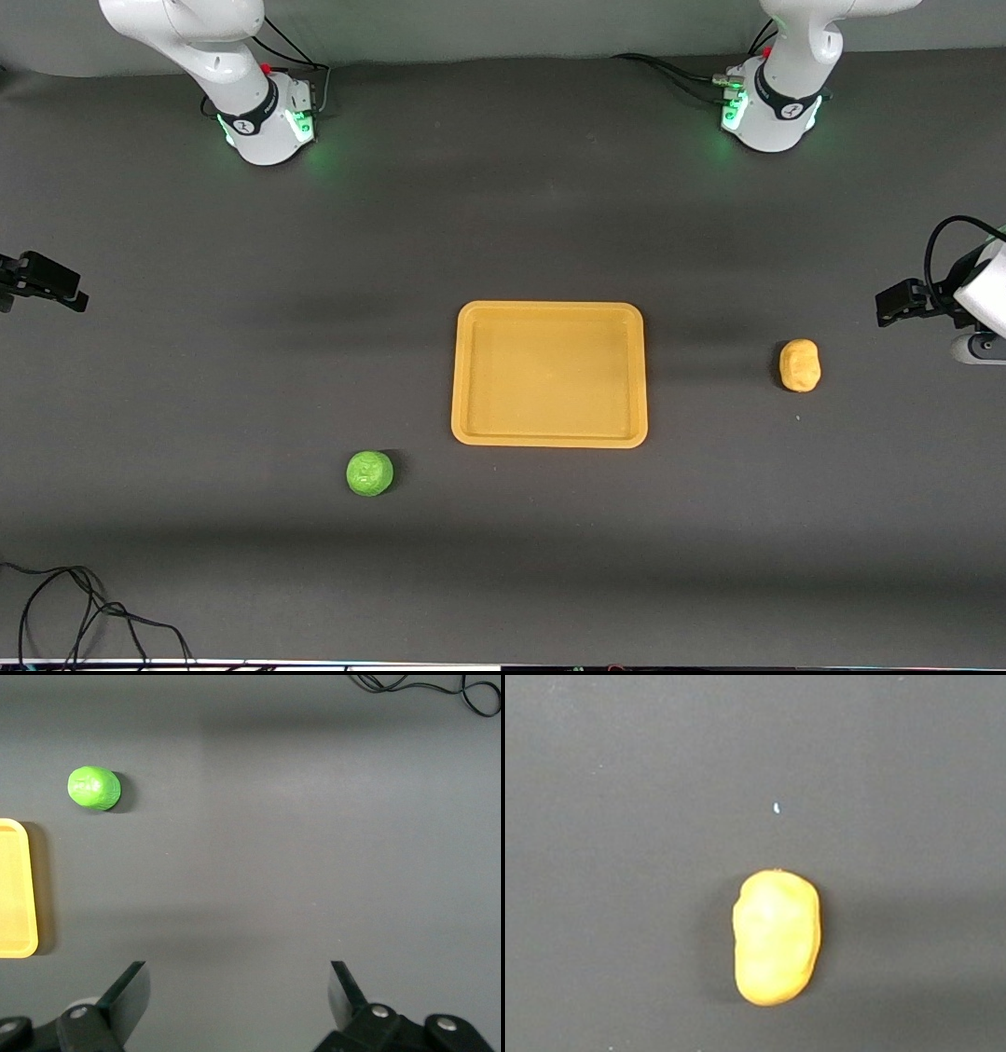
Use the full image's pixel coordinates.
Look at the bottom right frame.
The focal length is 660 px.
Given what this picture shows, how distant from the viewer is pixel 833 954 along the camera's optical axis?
483 millimetres

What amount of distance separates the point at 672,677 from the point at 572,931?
7.66 inches

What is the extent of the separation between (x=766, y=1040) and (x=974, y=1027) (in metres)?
0.157

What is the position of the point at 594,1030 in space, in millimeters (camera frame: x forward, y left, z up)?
(495, 122, -127)

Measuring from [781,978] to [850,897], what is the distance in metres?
0.088

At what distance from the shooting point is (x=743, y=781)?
46.5 centimetres

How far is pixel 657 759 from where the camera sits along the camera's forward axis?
1.521 feet

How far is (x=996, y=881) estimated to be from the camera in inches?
18.58

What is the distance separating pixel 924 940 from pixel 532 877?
28.8cm

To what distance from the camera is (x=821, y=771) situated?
46.3 cm

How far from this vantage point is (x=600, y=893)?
479mm

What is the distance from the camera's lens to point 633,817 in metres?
0.470

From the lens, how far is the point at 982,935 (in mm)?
478

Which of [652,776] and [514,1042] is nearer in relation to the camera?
[652,776]

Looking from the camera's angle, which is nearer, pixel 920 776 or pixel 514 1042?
pixel 920 776

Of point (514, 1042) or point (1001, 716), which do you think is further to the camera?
point (514, 1042)

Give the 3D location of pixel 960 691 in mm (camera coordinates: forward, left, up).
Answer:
(452, -140, 117)
